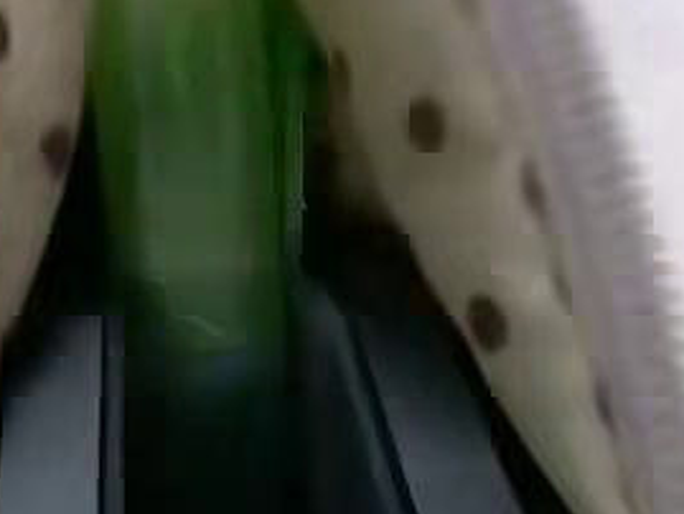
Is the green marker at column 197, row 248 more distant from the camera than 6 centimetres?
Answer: Yep.
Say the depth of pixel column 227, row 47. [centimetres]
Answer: 7.3
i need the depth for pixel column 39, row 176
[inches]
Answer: 2.6
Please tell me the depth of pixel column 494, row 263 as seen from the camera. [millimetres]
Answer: 66
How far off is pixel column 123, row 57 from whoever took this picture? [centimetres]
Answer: 7.2
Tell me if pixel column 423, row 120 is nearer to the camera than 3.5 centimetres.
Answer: Nope.
